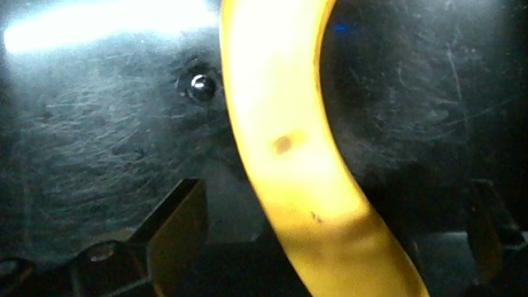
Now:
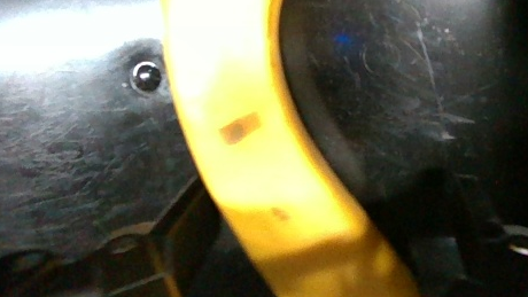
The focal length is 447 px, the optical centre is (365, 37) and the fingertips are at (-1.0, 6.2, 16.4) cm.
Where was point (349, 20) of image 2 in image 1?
[387, 40]
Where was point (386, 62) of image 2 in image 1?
[419, 78]
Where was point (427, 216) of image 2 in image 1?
[440, 214]
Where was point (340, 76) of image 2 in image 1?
[377, 89]
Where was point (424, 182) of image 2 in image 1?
[444, 186]
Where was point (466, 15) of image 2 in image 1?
[491, 37]
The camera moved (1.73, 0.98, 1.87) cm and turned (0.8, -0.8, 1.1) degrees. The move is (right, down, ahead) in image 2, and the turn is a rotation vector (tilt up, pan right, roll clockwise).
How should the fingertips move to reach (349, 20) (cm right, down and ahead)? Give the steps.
In image 1: (387, 40)
Lens distortion: small
Without the rotation = (387, 40) rotated by (-0.8, 0.8, -1.1) degrees = (393, 46)
Disparity in x = 393 − 349 = 44 px
Pixels from centre = 393 − 365 = 28 px
Depth = (focal length × move right − pixels from centre × move ahead) / disparity = (447 × 1.73 − 28 × 1.87) / 44 = (773.31 − 52.36) / 44 = 720.95 / 44 = 16.4 cm
Right of the camera = (x − centre x) × depth / focal length = (349 − 365) × 16.4 / 447 = -0.6 cm
Down from the camera = (y − centre y) × depth / focal length = (20 − 37) × 16.4 / 447 = -0.6 cm
From the fingertips = (right, down, depth) − fingertips = (-0.6, -0.6, 16.4) − (-1.0, 6.2, 16.4) = (0.4, -6.8, 0.0) cm
Between the fingers? no
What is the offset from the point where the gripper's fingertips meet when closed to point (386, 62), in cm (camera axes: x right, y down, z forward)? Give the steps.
In image 1: (419, 78)
Lens distortion: small
Without the rotation = (419, 78) rotated by (-0.8, 0.8, -1.1) degrees = (426, 83)
Disparity in x = 426 − 386 = 40 px
Pixels from centre = 426 − 365 = 61 px
Depth = (focal length × move right − pixels from centre × move ahead) / disparity = (447 × 1.73 − 61 × 1.87) / 40 = (773.31 − 114.07) / 40 = 659.24 / 40 = 16.5 cm
Right of the camera = (x − centre x) × depth / focal length = (386 − 365) × 16.5 / 447 = 0.8 cm
Down from the camera = (y − centre y) × depth / focal length = (62 − 37) × 16.5 / 447 = 0.9 cm
From the fingertips = (right, down, depth) − fingertips = (0.8, 0.9, 16.5) − (-1.0, 6.2, 16.4) = (1.8, -5.3, 0.1) cm
Between the fingers? no
